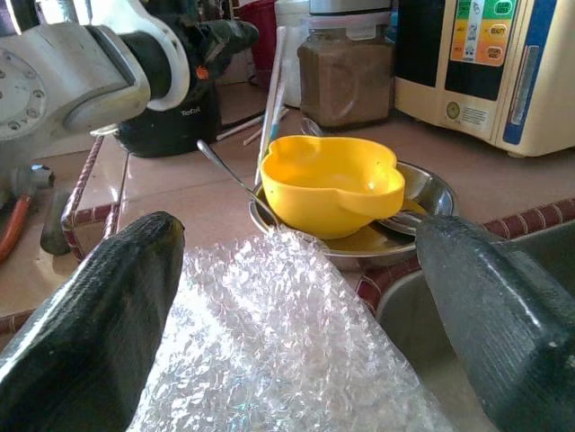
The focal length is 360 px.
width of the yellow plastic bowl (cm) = 10.0
